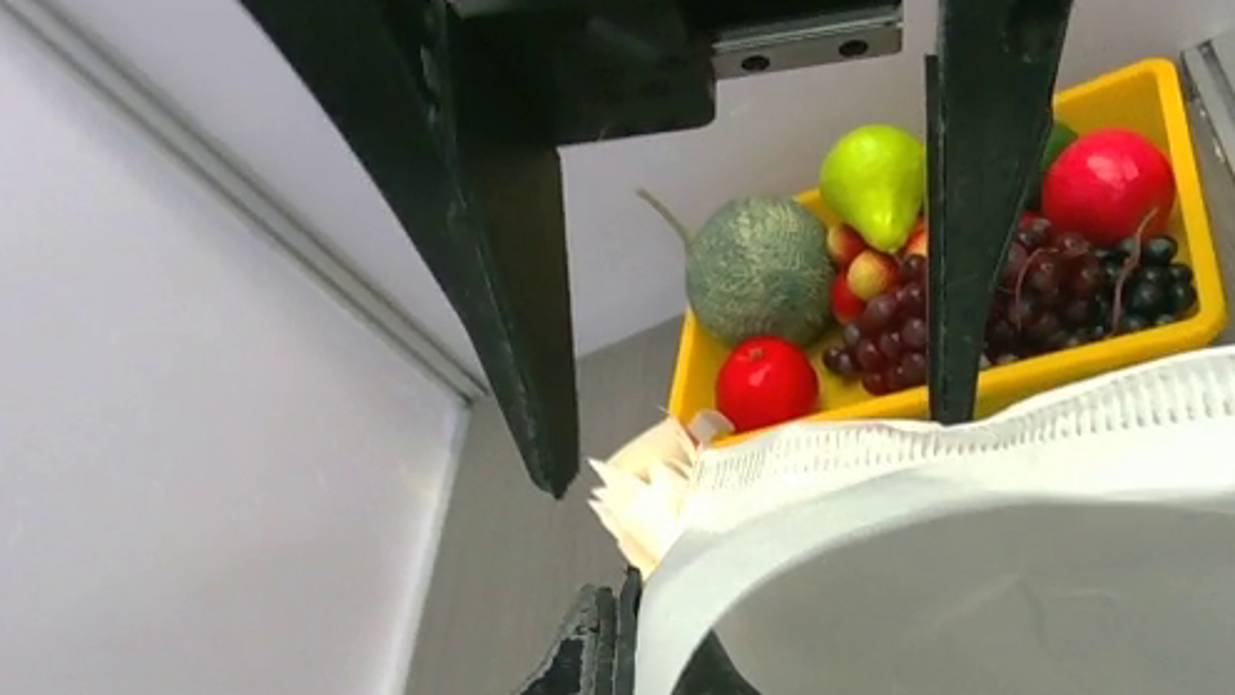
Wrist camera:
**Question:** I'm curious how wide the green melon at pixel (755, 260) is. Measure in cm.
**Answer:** Around 10.9 centimetres across.

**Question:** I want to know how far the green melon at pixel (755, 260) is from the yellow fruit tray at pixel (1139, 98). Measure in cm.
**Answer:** Roughly 27.8 centimetres in a straight line.

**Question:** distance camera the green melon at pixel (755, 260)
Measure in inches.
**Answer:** 27.7 inches.

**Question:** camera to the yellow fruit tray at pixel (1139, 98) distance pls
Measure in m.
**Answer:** Its depth is about 0.654 metres.

